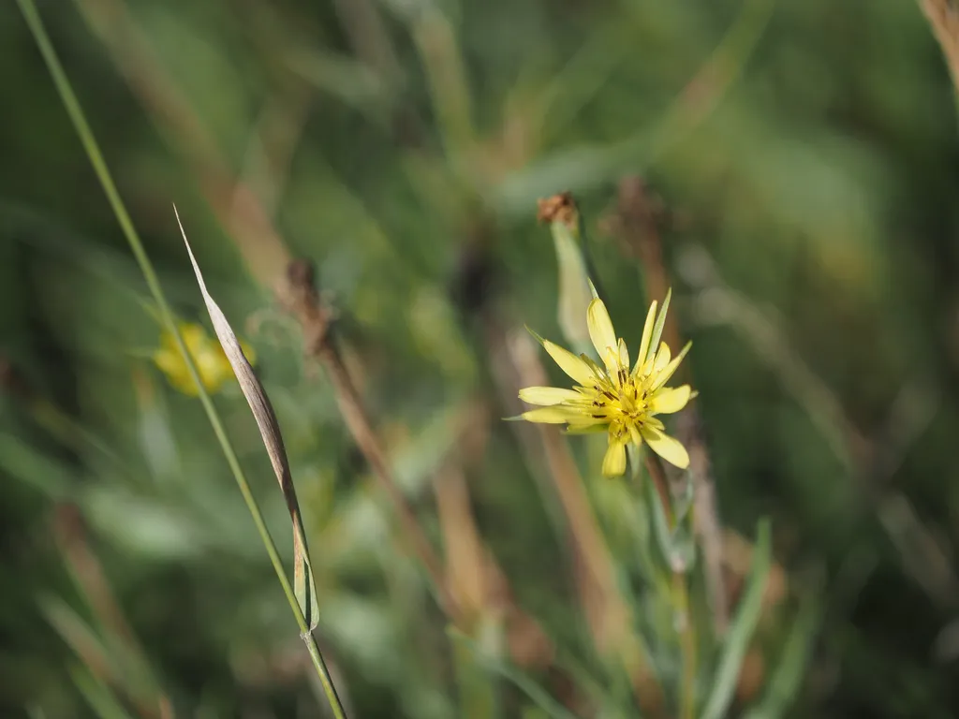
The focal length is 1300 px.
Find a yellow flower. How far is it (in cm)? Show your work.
Location: (615, 390)
Opposite edges: (537, 338), (688, 455)
Apparent size = √((688 − 537)² + (455 − 338)²) = 191 px
Actual size ≈ 4.0 cm
Depth = focal length × actual size ÷ apparent size = 1300 × 4.0 ÷ 191 = 27.2 cm
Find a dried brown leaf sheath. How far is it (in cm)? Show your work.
Location: (269, 443)
Opposite edges: (173, 207), (315, 624)
Apparent size = √((315 − 173)² + (624 − 207)²) = 441 px
Actual size ≈ 9.2 cm
Depth = focal length × actual size ÷ apparent size = 1300 × 9.2 ÷ 441 = 27.1 cm
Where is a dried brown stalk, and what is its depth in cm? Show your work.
Location: (355, 409)
Opposite edges: (288, 266), (452, 613)
Apparent size = √((452 − 288)² + (613 − 266)²) = 384 px
Actual size ≈ 9.3 cm
Depth = focal length × actual size ÷ apparent size = 1300 × 9.3 ÷ 384 = 31.5 cm
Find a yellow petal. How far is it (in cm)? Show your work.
Location: (601, 331)
Opposite edges: (594, 300), (612, 373)
Apparent size = √((612 − 594)² + (373 − 300)²) = 75 px
Actual size ≈ 1.6 cm
Depth = focal length × actual size ÷ apparent size = 1300 × 1.6 ÷ 75 = 27.7 cm
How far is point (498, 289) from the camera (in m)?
0.446
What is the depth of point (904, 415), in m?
0.428
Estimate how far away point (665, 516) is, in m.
0.281
